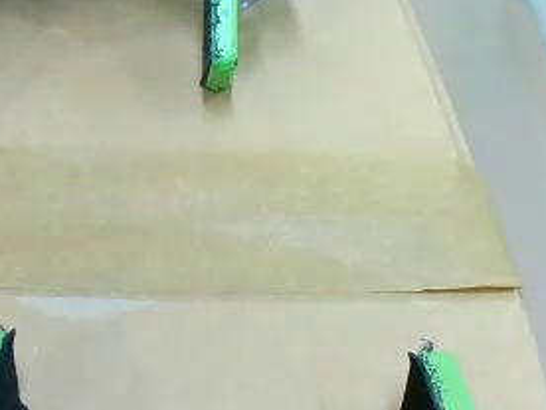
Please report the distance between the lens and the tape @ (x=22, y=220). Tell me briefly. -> Roughly 18.0 cm from the viewpoint.
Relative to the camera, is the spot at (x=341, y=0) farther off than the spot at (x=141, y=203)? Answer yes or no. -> Yes.
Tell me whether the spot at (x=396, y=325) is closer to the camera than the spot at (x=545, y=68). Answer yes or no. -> Yes.
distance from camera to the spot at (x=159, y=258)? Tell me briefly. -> It's 18.0 cm away.
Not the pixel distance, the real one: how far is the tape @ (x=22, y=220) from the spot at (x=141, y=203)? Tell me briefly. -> That's roughly 3.2 cm.
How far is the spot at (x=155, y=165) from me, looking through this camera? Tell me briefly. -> About 19.9 cm from the camera.
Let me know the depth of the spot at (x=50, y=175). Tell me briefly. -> Roughly 19.1 cm from the viewpoint.
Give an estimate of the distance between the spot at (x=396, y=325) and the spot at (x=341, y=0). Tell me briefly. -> Approximately 13.6 cm.
